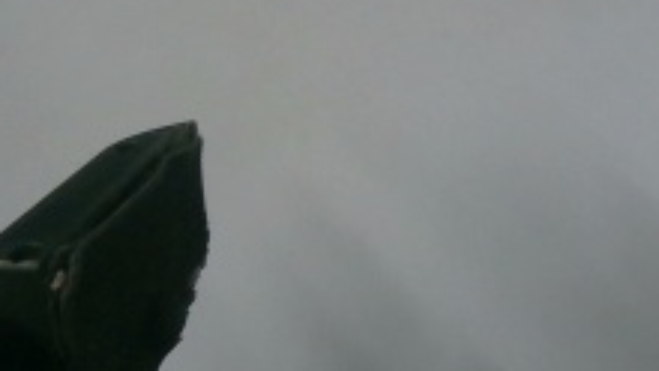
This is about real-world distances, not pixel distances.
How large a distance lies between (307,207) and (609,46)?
0.11m

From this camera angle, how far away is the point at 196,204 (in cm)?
8.9

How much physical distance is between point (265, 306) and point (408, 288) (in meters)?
0.04

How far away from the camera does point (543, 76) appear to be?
0.654 ft

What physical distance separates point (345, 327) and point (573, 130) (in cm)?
8.7

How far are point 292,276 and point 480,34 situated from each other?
0.11 metres

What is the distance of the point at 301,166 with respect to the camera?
19.7cm

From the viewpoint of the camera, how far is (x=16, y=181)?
215mm

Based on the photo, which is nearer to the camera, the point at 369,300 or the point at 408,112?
the point at 369,300

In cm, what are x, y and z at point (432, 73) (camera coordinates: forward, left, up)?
(21.0, -3.4, 3.7)

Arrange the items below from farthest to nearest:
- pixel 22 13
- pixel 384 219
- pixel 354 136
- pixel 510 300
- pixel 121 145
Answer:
pixel 22 13, pixel 354 136, pixel 384 219, pixel 510 300, pixel 121 145

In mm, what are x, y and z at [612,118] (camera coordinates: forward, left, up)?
(184, -84, 20)

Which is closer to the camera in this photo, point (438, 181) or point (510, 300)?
point (510, 300)

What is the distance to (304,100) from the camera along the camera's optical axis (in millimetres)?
213

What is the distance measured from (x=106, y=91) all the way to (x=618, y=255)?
174 millimetres

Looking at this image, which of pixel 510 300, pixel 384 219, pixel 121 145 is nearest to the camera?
pixel 121 145

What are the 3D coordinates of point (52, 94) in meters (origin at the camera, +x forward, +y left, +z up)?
(0.238, 0.095, 0.033)

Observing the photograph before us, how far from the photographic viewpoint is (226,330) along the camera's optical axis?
17.0 centimetres

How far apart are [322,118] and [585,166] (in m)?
0.08

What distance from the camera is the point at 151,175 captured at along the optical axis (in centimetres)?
8.0

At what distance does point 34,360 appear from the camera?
0.07 meters

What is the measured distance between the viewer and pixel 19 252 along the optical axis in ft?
0.22
